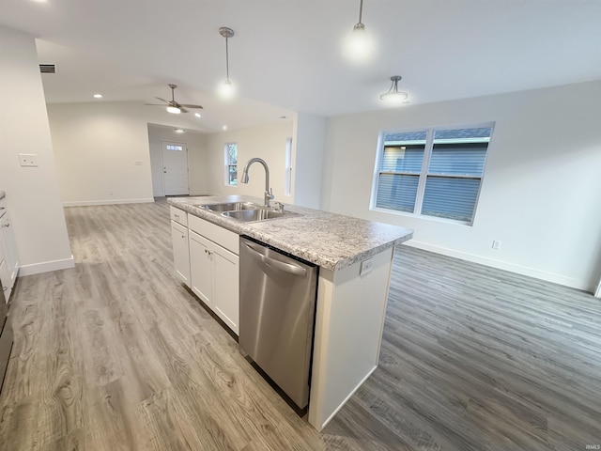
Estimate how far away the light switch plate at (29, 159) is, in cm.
246.9
